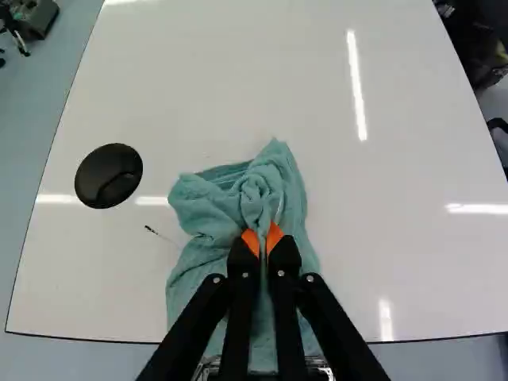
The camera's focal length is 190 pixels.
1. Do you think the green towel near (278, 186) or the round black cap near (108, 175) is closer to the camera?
The green towel near (278, 186) and the round black cap near (108, 175) differ in depth, and the closer of them is the green towel.
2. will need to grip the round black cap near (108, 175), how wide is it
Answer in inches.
The physical width of the round black cap near (108, 175) comes out to 3.6 in.
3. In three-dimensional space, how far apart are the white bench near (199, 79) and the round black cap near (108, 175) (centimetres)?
The vector from the white bench near (199, 79) to the round black cap near (108, 175) has a length of 18.1 cm.
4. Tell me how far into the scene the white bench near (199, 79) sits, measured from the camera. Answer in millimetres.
The white bench near (199, 79) has a depth from the camera of 274 mm.
